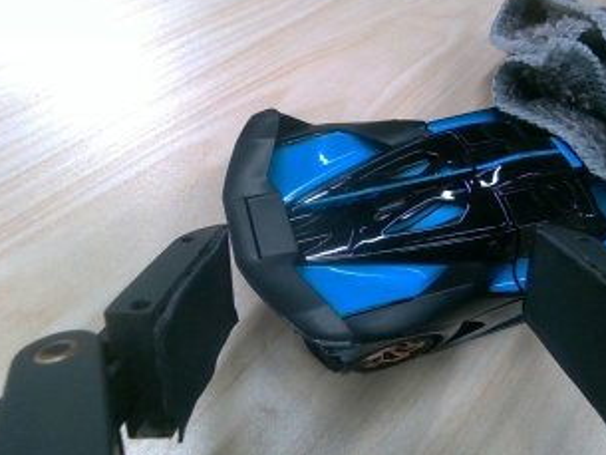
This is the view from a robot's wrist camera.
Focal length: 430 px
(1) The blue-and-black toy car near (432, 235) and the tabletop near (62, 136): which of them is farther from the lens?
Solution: The tabletop.
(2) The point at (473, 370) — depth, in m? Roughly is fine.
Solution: 0.11 m.
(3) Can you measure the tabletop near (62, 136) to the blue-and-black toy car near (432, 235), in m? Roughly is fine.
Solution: 0.14 m.
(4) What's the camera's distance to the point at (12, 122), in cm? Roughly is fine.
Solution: 16 cm.
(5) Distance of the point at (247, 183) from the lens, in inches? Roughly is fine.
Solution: 4 in.
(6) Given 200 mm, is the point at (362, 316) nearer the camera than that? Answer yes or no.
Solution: Yes.
